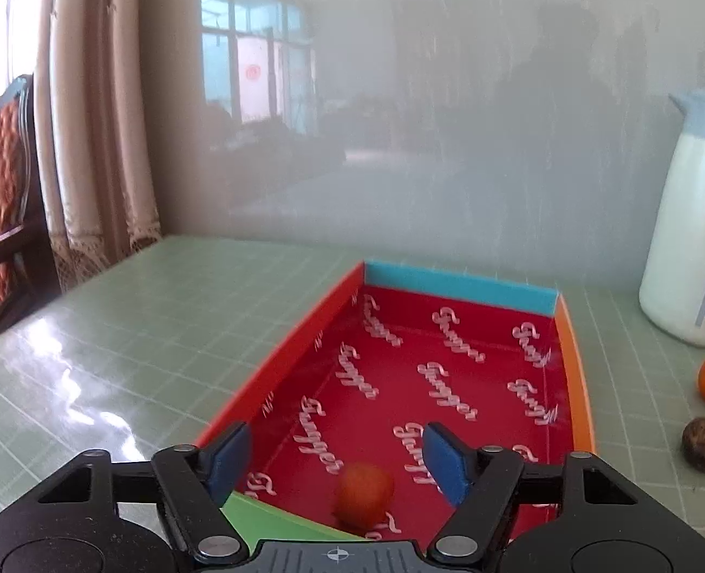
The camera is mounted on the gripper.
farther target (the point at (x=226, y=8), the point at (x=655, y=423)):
The point at (x=226, y=8)
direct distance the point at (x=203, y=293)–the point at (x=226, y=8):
440 millimetres
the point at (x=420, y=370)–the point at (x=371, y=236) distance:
290 millimetres
